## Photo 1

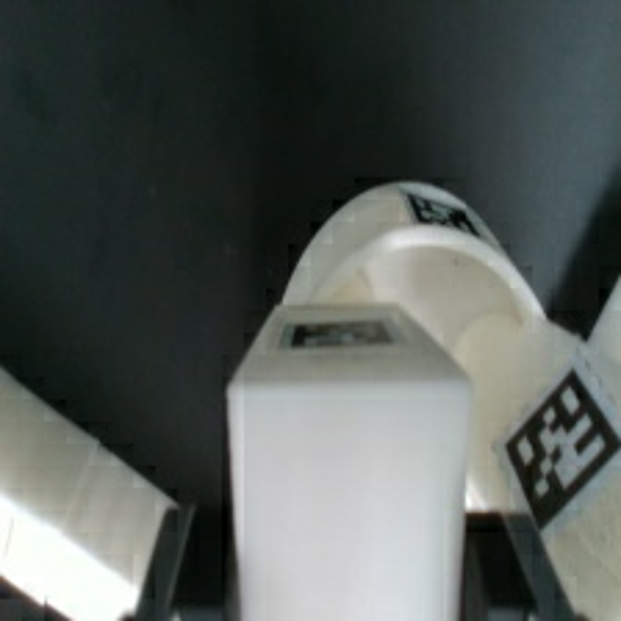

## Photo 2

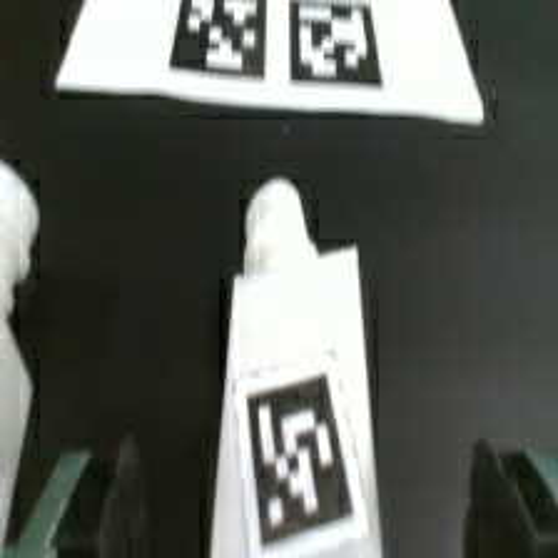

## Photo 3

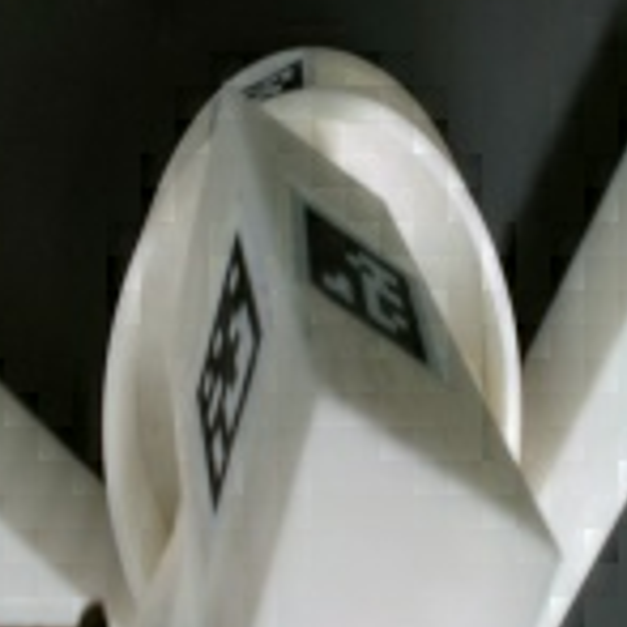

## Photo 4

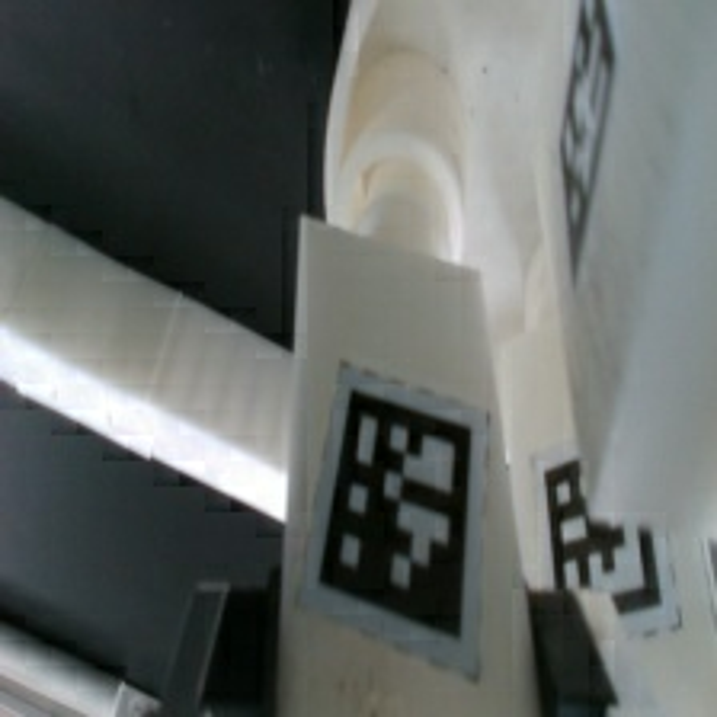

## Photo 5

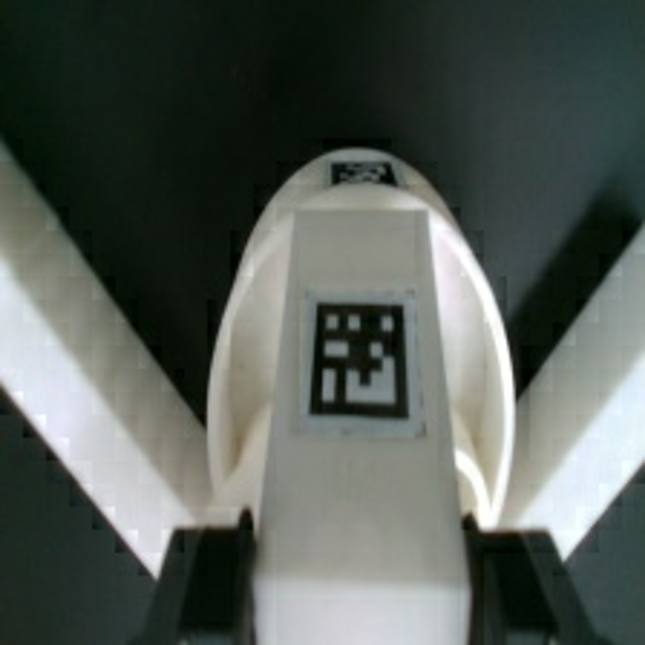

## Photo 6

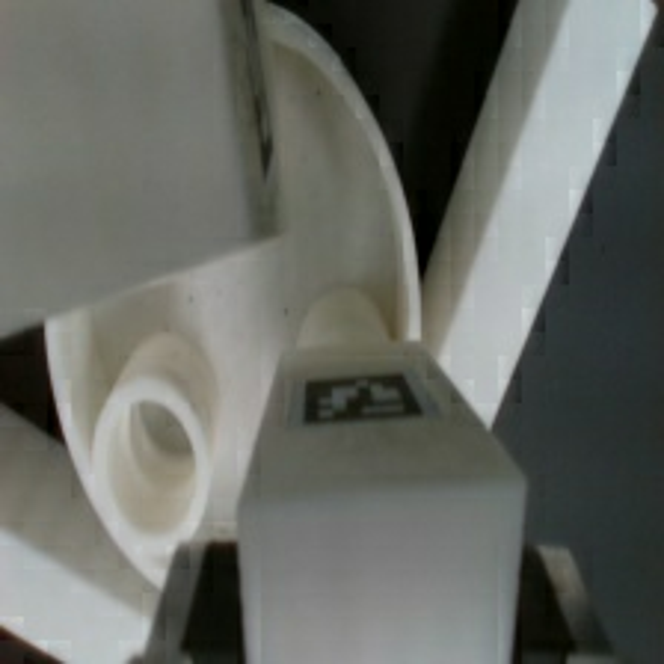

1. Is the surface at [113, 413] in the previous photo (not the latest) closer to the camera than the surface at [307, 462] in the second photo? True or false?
false
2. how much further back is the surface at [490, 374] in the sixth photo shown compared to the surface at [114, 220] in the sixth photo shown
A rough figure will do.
70mm
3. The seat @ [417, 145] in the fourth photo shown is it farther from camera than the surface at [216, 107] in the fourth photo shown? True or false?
false
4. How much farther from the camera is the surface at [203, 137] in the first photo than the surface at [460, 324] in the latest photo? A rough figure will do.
23mm
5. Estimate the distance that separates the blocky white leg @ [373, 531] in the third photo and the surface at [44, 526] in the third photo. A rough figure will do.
116mm
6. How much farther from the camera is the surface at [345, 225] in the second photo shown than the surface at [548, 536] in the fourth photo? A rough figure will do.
49mm
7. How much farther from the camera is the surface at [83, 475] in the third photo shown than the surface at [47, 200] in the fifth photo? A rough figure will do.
31mm
